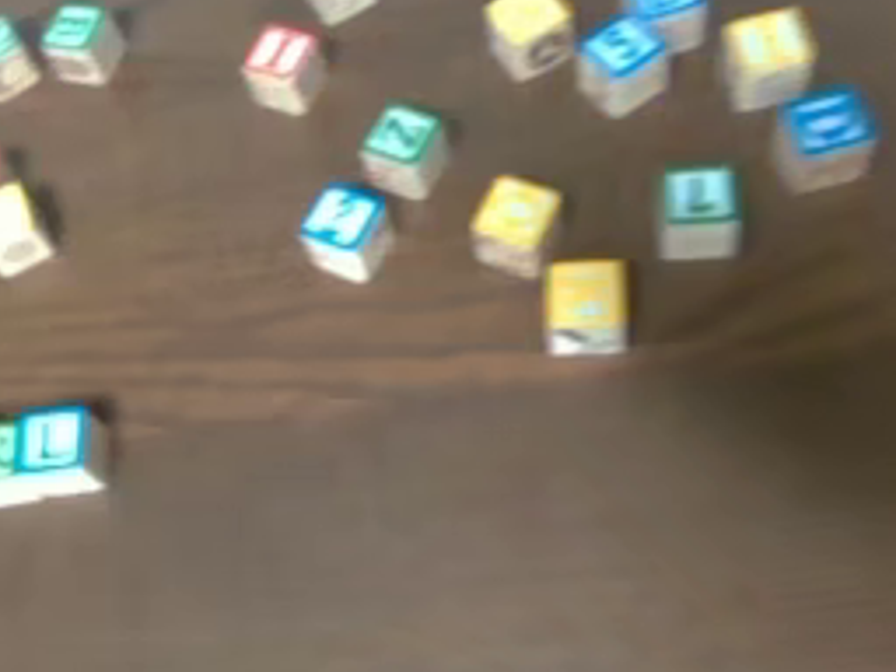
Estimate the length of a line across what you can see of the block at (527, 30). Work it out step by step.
True span ≈ 4.2 cm
Edges: (491, 49), (569, 10)
Span in pixels = √((569 − 491)² + (49 − 10)²) = 87 px
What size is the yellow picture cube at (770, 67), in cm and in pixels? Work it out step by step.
True span ≈ 4.1 cm
Edges: (757, 14), (779, 103)
Span in pixels = √((779 − 757)² + (103 − 14)²) = 92 px
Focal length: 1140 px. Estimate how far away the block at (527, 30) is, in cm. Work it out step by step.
Distance from the camera = focal length × true span ÷ span in pixels = 1140 × 4.2 ÷ 87 = 55.0 cm
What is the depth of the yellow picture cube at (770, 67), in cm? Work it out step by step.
Distance from the camera = focal length × true span ÷ span in pixels = 1140 × 4.1 ÷ 92 = 50.8 cm
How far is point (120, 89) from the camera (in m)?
0.628
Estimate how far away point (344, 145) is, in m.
0.578
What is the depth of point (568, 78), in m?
0.565
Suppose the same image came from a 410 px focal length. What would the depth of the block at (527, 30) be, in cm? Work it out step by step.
Distance from the camera = focal length × true span ÷ span in pixels = 410 × 4.2 ÷ 87 = 19.8 cm
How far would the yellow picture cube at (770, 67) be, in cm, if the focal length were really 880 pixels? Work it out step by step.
Distance from the camera = focal length × true span ÷ span in pixels = 880 × 4.1 ÷ 92 = 39.2 cm
